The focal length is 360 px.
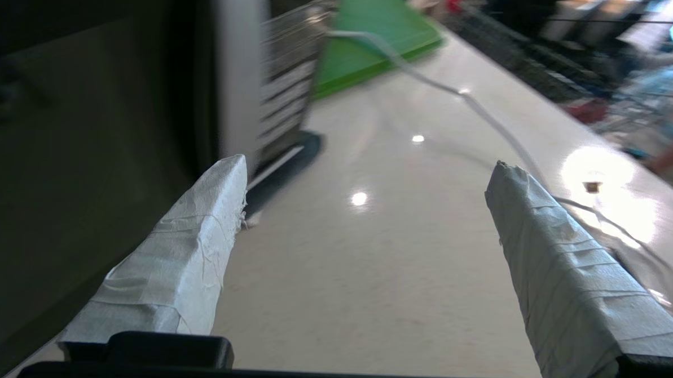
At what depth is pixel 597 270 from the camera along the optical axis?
80mm

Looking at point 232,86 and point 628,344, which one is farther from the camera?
point 232,86

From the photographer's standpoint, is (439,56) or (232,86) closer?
(232,86)

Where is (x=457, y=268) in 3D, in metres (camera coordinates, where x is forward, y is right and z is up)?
(0.417, 0.138, -0.092)

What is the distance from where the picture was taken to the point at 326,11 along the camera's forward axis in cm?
26.1

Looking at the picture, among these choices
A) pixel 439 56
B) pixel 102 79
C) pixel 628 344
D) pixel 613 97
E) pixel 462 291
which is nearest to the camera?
pixel 628 344

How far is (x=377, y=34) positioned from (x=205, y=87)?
474 millimetres

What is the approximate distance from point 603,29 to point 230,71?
117.3 cm

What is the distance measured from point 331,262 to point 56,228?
242 millimetres

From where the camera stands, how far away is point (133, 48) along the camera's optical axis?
162 millimetres

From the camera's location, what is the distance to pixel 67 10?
131 millimetres

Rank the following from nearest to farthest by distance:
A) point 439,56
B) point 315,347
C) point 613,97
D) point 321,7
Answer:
1. point 321,7
2. point 315,347
3. point 439,56
4. point 613,97

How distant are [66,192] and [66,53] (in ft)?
0.255

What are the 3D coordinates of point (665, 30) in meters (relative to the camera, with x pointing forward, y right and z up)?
(0.893, 0.810, 0.390)

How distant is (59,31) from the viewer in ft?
0.436

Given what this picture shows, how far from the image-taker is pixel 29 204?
16.9 cm

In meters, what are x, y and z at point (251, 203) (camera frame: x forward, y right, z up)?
(0.376, -0.088, -0.015)

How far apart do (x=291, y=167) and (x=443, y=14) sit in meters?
0.936

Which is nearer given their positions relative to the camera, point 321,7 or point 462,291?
point 321,7

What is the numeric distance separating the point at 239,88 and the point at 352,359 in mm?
254

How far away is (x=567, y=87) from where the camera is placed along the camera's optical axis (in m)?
1.014

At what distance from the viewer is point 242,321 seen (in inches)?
12.59

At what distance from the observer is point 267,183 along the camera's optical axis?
0.392 m
